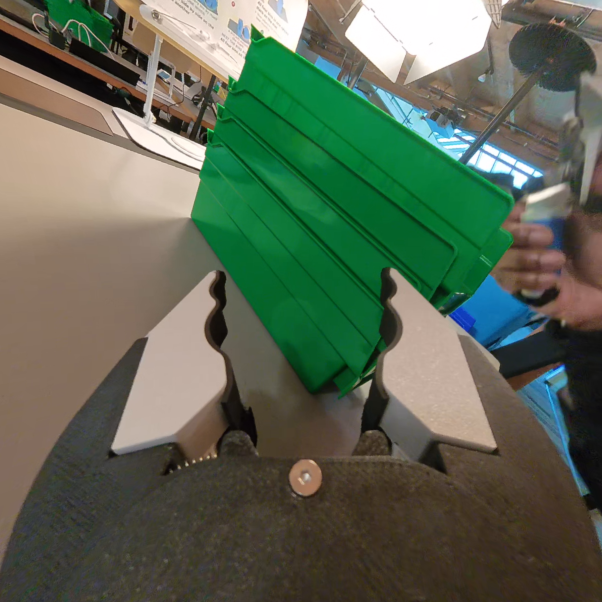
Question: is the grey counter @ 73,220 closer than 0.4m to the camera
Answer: yes

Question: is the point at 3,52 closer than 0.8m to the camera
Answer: no

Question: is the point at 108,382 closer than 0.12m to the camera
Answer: yes

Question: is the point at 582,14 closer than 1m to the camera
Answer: no

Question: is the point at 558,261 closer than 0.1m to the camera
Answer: no

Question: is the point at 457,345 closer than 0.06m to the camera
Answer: no

